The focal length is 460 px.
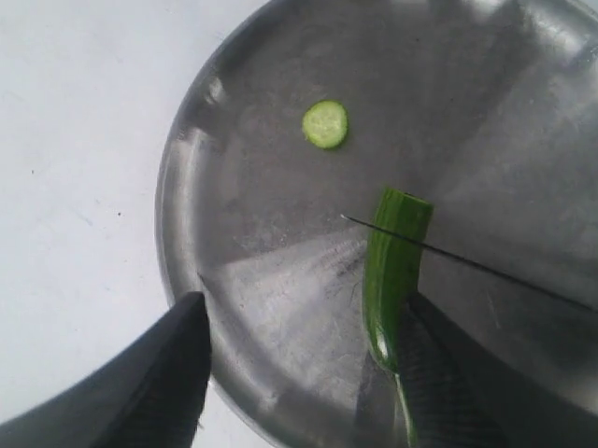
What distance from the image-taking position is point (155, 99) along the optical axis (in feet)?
0.820

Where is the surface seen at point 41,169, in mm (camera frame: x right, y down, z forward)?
(-137, -18, 248)

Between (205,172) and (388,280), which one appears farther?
(205,172)

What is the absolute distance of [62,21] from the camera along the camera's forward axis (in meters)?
0.261

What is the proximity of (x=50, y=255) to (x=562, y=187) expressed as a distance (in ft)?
0.853

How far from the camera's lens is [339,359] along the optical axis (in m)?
0.223

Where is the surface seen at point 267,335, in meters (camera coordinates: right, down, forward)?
(-0.015, 0.065, 0.227)

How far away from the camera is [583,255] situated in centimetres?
22.2

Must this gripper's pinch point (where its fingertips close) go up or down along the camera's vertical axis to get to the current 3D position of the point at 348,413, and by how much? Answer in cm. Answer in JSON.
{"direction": "down", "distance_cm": 6.8}

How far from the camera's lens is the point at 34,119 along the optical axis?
253 mm

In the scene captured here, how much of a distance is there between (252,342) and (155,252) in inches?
2.65

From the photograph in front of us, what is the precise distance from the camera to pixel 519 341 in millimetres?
219

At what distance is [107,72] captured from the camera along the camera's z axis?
0.254 m

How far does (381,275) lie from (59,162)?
17.8cm

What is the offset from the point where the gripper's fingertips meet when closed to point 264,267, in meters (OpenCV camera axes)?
(-0.018, 0.000, 0.112)

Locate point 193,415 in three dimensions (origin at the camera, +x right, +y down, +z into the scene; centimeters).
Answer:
(-2.3, 4.7, 10.3)

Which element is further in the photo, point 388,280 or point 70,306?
point 70,306

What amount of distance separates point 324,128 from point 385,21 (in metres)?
0.066

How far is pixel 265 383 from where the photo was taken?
22.4 centimetres

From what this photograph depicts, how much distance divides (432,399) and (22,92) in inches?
10.30

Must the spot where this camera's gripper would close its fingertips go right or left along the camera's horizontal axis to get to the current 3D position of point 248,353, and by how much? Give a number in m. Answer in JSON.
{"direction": "left", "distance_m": 0.026}

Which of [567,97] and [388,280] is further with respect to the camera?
[567,97]

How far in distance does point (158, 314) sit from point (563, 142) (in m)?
0.219

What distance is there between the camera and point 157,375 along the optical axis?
7.9cm

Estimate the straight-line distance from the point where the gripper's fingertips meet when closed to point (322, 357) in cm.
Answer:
11.3
